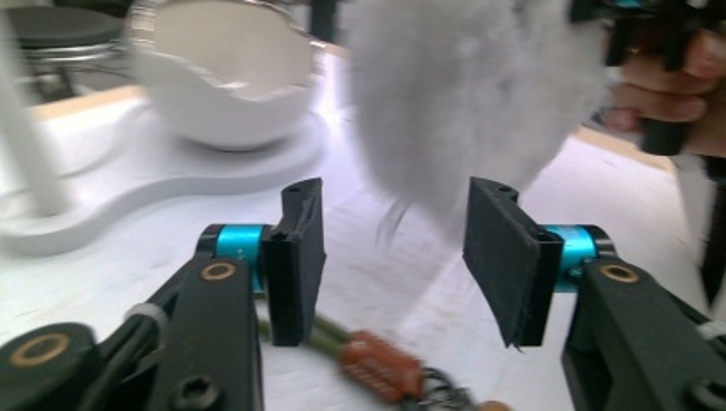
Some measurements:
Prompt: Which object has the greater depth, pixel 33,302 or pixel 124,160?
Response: Pixel 124,160 is deeper.

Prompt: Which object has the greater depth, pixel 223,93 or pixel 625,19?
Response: Pixel 223,93 is deeper.

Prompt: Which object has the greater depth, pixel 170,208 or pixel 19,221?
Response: Pixel 170,208 is deeper.

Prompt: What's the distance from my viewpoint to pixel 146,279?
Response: 8.0 inches.

